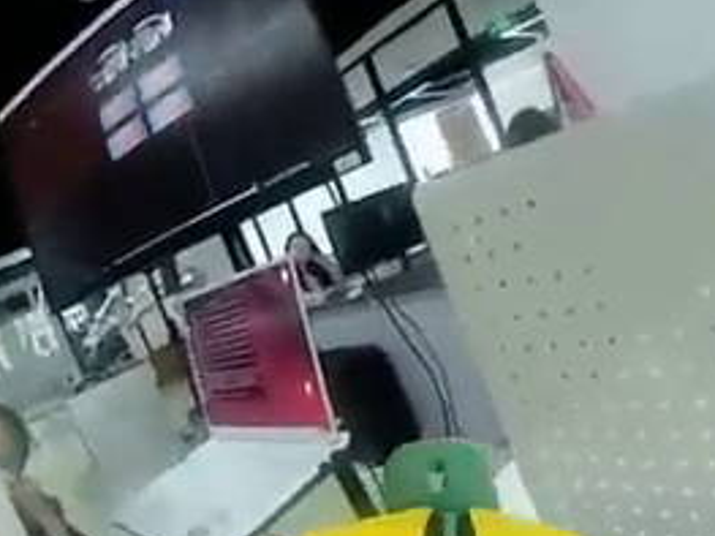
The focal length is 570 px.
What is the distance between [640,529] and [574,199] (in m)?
0.279

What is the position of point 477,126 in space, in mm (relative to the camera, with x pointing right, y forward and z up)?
(889, 4175, 1065)

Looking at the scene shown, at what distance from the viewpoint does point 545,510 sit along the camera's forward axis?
1.565 feet

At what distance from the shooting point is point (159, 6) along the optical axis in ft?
2.172

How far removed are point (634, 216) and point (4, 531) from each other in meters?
0.346

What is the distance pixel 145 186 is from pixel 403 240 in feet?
7.686

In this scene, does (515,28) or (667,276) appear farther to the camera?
(515,28)

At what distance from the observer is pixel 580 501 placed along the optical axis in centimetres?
43.8

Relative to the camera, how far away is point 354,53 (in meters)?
4.895

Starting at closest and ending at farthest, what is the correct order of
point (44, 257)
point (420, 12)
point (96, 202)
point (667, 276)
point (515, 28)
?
point (667, 276) < point (96, 202) < point (44, 257) < point (515, 28) < point (420, 12)

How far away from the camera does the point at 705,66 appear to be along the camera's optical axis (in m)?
2.194

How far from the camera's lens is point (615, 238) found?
0.327 m

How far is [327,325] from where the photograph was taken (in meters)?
3.106

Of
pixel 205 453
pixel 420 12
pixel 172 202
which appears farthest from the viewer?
pixel 420 12

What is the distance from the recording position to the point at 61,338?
17.962ft

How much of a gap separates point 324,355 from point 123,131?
234.1 centimetres

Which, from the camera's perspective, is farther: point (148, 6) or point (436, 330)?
point (436, 330)

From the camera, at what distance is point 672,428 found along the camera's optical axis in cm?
33.8

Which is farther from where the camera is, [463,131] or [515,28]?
[463,131]

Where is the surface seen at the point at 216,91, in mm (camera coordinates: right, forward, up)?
(-174, 654, 208)

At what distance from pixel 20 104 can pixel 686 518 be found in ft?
3.331

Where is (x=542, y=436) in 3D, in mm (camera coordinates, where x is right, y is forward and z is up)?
(149, 445, -142)

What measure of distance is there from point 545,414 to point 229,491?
1.508 ft
